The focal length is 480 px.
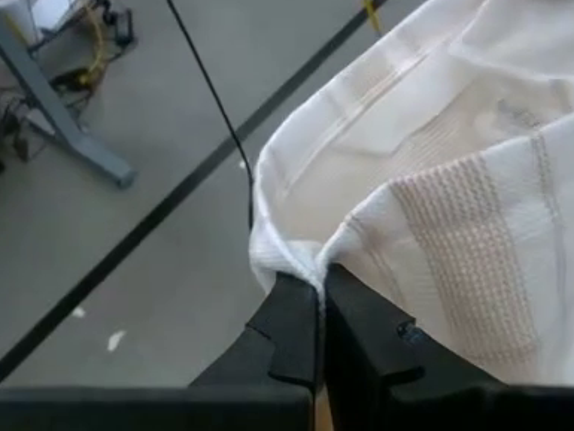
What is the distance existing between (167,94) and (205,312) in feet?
3.709

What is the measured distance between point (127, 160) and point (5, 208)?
526 millimetres

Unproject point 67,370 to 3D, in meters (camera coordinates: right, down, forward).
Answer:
(-0.628, 0.444, 1.368)

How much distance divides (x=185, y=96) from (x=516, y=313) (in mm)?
2088

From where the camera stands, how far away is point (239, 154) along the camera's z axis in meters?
1.778

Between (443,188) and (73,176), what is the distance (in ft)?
6.607

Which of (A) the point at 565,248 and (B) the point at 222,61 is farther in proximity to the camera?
(B) the point at 222,61

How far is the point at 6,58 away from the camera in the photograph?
5.317ft

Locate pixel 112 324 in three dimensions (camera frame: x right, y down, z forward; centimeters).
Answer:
(-52.3, 32.5, 143.4)

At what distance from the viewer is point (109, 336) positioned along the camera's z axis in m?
1.409

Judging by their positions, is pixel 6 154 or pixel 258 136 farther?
pixel 6 154

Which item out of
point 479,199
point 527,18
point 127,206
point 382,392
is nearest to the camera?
point 382,392

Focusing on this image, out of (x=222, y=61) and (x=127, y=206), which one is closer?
(x=127, y=206)

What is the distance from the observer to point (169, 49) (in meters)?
2.350

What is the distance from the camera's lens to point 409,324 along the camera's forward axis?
0.076 meters

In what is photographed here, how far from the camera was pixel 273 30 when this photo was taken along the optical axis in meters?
2.250

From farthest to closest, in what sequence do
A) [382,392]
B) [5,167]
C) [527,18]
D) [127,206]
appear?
[5,167] > [127,206] > [527,18] > [382,392]

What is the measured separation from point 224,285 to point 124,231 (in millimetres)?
467

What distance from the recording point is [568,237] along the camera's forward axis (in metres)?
0.127

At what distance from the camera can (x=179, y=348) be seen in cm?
133.4

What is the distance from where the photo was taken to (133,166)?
186.8 cm

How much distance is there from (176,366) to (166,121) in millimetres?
1082

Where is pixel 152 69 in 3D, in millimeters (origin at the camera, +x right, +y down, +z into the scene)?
(-641, -697, 2275)
